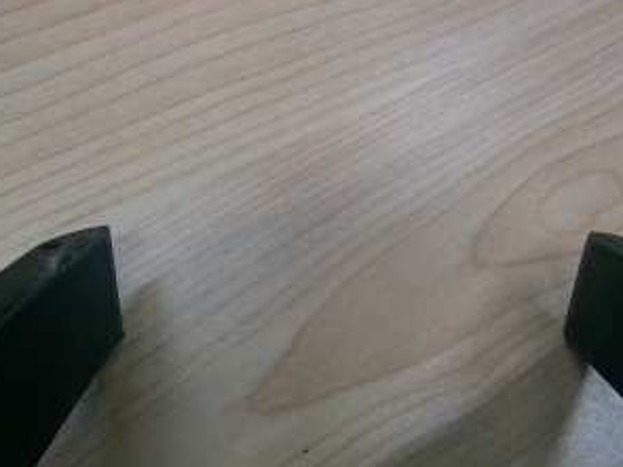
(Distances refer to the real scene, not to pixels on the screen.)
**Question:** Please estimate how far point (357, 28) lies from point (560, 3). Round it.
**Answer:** About 6 centimetres, straight-line.

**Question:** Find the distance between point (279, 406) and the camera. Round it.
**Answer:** 9 centimetres from the camera.

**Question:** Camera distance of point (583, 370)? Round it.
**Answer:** That's 9 centimetres.

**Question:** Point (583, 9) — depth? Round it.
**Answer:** It's 14 centimetres away.

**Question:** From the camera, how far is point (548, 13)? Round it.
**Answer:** Close to 14 centimetres.

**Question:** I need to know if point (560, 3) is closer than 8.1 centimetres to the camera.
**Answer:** no

